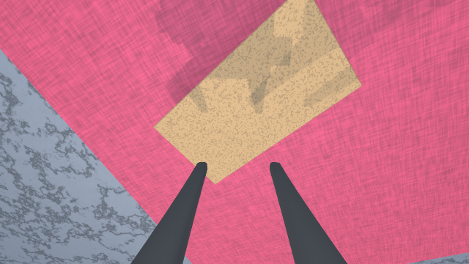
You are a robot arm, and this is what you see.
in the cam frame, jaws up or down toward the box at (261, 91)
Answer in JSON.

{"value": "up"}

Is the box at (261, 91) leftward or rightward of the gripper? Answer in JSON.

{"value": "right"}

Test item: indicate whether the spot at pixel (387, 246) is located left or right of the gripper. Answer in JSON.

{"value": "right"}

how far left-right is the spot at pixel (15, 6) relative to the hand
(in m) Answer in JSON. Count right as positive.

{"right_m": -0.241}

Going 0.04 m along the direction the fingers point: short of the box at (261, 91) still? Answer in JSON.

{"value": true}

